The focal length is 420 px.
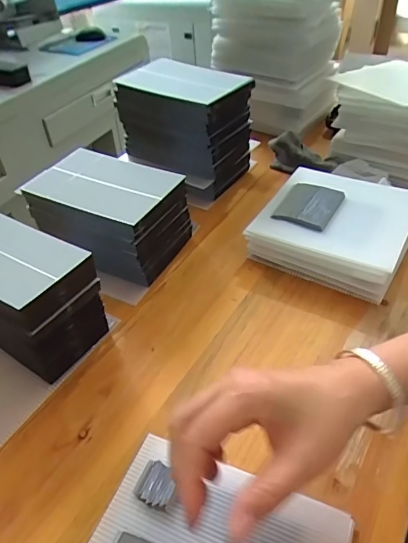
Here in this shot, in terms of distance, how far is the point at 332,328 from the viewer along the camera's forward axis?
0.434 m

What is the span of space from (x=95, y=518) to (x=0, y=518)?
7.1cm

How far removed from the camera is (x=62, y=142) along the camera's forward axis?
1.249m

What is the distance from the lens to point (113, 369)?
1.352ft

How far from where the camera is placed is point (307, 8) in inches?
24.28

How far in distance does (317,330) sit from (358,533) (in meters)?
0.184

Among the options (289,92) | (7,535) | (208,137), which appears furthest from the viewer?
(289,92)

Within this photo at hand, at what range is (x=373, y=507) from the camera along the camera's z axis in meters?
0.313

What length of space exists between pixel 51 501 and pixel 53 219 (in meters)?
0.295

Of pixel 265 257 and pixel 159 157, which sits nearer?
pixel 265 257

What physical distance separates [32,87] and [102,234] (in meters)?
0.929

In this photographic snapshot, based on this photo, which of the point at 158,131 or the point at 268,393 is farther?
the point at 158,131

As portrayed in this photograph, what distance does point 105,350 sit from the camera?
42.7 cm

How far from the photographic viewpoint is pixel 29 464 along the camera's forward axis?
0.343 meters

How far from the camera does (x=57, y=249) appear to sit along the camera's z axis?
384 mm

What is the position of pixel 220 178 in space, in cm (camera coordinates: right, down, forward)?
(2.3, -13.1, 59.3)

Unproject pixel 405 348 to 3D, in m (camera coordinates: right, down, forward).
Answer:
(0.150, 0.057, 0.315)

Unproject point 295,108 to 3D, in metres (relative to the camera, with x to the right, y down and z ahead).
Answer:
(0.150, -0.266, 0.691)

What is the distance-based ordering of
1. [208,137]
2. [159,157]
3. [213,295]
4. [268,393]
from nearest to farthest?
[268,393], [213,295], [208,137], [159,157]

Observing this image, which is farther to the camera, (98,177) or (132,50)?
(132,50)

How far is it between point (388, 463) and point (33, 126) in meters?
1.224

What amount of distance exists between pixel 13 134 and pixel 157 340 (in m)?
1.033

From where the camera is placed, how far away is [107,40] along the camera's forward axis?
55.35 inches
